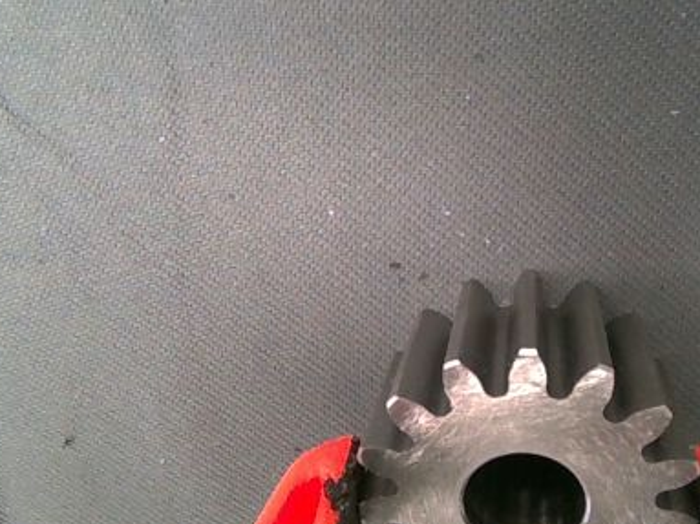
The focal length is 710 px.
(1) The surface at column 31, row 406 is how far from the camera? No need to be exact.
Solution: approximately 123 mm
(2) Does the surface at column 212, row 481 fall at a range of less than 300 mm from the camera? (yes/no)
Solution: yes
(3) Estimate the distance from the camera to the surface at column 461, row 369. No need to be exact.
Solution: approximately 75 mm
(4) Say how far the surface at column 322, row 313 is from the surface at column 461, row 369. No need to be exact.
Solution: approximately 34 mm
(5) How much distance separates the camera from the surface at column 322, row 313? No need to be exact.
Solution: approximately 105 mm
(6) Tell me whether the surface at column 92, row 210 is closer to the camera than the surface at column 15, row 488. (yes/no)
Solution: yes
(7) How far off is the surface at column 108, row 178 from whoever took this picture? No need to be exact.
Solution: approximately 105 mm
